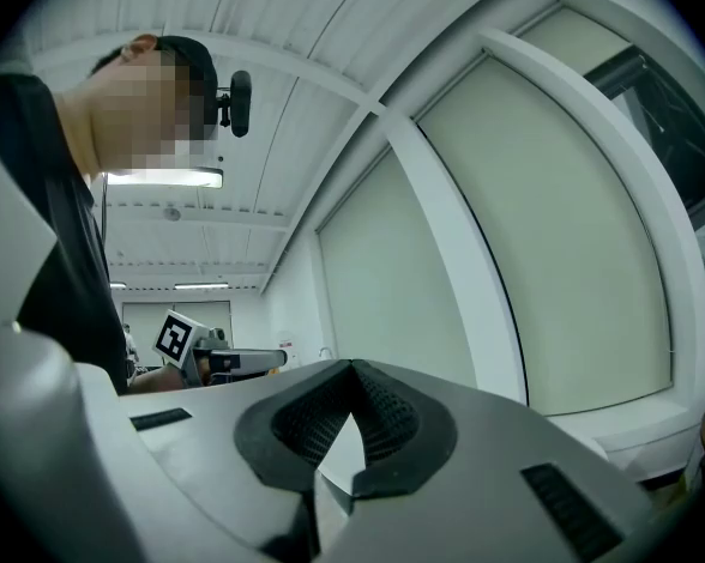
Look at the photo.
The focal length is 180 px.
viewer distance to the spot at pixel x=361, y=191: 1.675 meters.
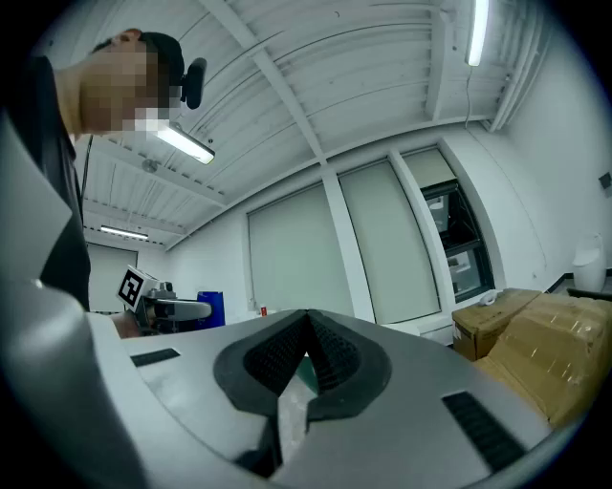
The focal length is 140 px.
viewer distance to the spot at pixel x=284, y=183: 2.189 meters.
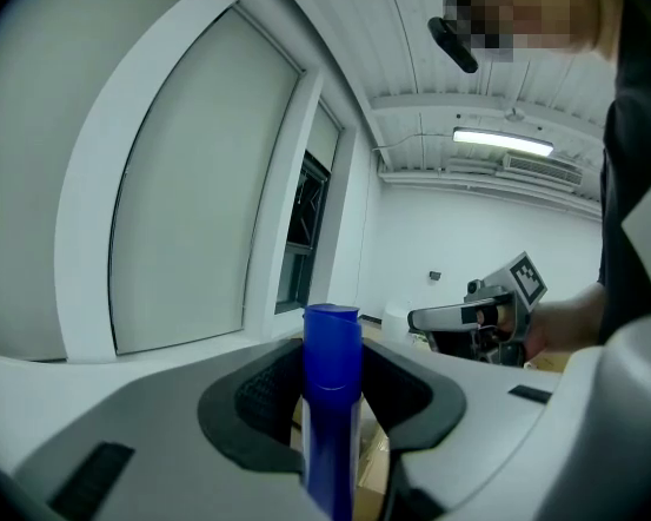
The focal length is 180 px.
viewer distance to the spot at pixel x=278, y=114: 1.065 meters.
